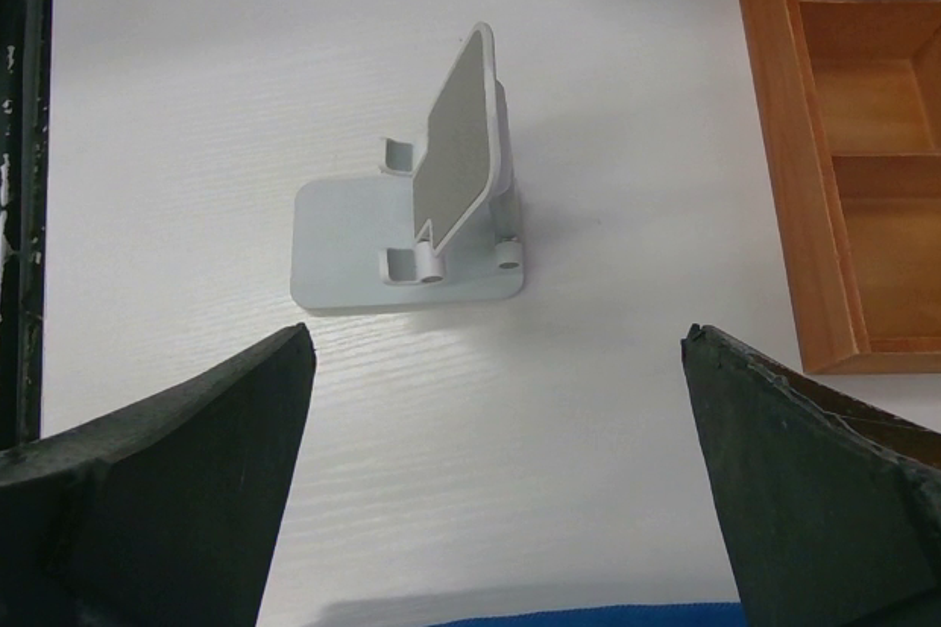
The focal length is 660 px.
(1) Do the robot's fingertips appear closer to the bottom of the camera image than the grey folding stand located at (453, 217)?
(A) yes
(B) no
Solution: A
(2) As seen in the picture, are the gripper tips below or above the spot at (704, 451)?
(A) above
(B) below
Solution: A
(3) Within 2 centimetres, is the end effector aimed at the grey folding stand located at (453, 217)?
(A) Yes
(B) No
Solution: B
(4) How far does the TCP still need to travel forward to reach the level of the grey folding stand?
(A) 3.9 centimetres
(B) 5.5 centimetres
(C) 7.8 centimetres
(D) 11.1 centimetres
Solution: C
